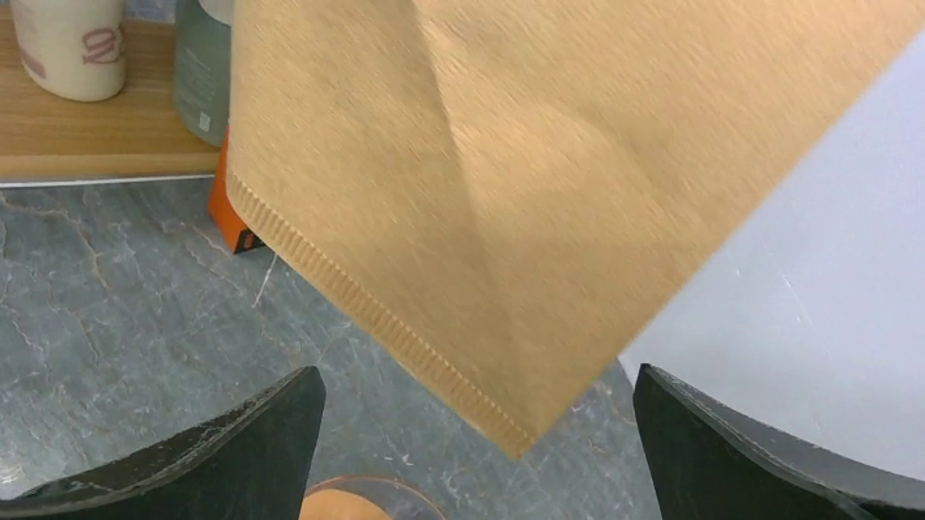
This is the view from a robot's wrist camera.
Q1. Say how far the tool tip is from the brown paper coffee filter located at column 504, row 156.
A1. approx 6.8 cm

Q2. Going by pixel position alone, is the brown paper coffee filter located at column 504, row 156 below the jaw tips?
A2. no

